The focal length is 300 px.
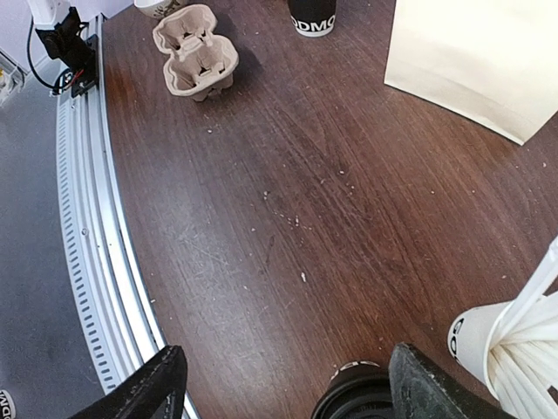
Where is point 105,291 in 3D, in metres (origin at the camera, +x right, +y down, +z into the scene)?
(-0.235, 0.111, 0.331)

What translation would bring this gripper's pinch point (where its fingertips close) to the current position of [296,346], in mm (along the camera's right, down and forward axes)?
(11, 91, 194)

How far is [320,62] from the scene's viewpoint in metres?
0.385

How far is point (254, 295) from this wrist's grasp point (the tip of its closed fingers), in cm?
22.2

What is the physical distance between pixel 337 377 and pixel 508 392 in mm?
166

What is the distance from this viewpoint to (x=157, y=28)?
406mm

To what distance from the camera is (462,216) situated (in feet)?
0.967

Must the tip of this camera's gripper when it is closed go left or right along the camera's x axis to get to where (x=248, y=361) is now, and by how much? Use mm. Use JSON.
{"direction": "left", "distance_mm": 39}

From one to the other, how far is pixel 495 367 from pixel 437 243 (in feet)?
0.511

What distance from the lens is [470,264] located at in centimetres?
27.8

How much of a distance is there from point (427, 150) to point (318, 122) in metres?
0.139

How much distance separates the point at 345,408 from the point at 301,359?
132mm

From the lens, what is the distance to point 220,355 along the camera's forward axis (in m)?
0.294

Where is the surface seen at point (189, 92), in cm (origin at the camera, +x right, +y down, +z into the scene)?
(-12.0, -14.8, 34.8)

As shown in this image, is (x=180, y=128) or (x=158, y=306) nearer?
(x=158, y=306)

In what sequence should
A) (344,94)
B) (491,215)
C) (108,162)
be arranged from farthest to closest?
(108,162), (344,94), (491,215)

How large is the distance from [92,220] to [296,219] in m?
0.295

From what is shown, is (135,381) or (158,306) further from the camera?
(158,306)

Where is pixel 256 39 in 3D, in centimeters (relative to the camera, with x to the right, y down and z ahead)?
(-4.2, -26.7, 42.0)

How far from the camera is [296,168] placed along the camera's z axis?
343 mm

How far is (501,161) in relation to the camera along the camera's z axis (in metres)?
0.303

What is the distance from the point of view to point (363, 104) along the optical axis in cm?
35.5

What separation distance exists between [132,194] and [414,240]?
361 millimetres

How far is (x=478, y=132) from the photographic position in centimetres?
31.9

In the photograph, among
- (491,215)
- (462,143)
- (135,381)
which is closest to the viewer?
(135,381)

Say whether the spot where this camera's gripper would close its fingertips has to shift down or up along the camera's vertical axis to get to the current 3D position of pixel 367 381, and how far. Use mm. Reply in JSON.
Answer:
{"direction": "down", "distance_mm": 62}

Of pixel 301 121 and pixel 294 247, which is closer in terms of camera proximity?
pixel 294 247
